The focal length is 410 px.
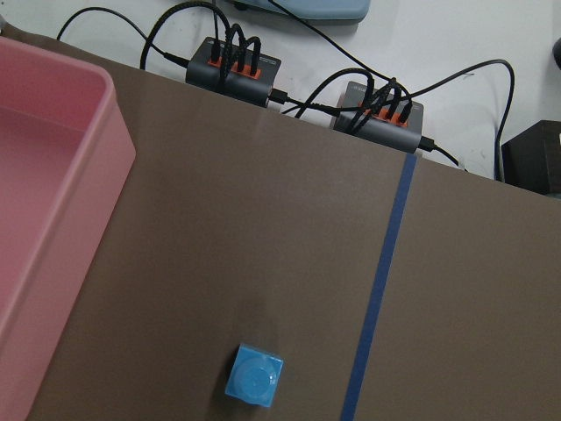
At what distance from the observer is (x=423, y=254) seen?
34.0 centimetres

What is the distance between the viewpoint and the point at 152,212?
0.325m

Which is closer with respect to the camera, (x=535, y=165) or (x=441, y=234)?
(x=441, y=234)

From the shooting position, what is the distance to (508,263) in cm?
34.6

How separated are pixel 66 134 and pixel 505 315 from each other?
391mm

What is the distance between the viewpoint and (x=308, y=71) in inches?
19.37

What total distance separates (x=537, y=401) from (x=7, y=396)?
14.81 inches

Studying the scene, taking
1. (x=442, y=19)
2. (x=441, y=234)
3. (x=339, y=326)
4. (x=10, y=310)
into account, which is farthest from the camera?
(x=442, y=19)

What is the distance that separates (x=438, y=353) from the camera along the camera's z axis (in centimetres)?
32.1

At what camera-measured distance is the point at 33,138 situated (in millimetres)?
329

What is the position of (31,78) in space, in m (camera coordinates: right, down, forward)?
(-0.168, -0.088, 0.272)

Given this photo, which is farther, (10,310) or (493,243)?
(493,243)

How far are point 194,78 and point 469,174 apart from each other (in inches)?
11.76

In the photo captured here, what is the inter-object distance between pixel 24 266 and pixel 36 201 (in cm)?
12.6

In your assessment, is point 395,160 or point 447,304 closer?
point 447,304

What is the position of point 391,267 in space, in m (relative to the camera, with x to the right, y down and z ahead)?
(0.091, 0.048, 0.334)

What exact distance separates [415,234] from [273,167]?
134 millimetres

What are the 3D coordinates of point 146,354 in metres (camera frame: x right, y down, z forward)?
(-0.099, 0.107, 0.299)

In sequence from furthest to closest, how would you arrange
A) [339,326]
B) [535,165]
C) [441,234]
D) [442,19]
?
[442,19] > [535,165] > [441,234] > [339,326]

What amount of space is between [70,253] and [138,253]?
61 mm

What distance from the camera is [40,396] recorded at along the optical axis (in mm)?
284

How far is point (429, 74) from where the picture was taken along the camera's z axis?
0.508m

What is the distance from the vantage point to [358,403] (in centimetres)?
30.6
